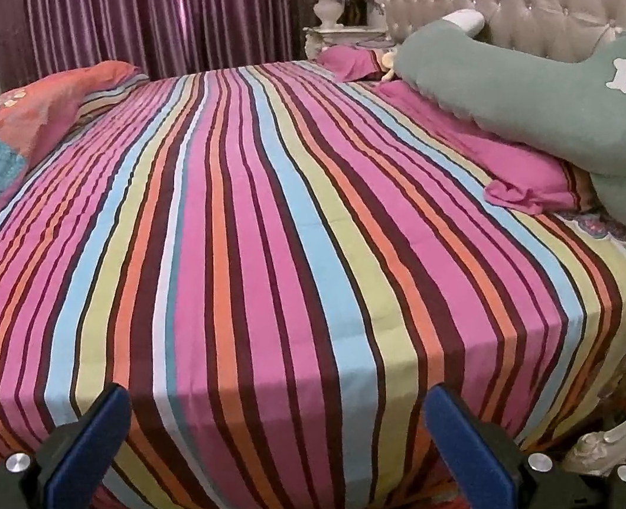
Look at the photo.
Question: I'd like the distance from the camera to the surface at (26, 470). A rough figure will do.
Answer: around 5 cm

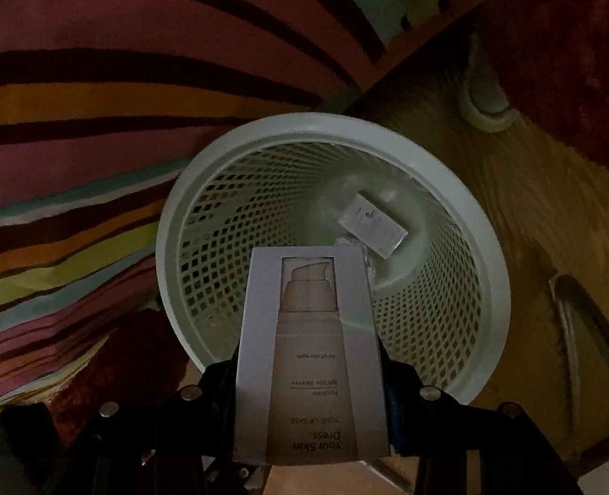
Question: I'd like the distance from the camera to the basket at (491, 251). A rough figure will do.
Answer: around 12 cm

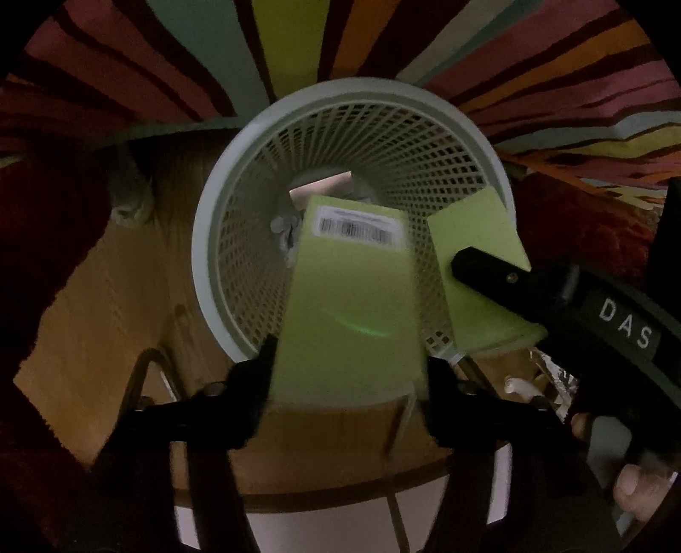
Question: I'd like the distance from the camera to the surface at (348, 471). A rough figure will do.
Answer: around 63 cm

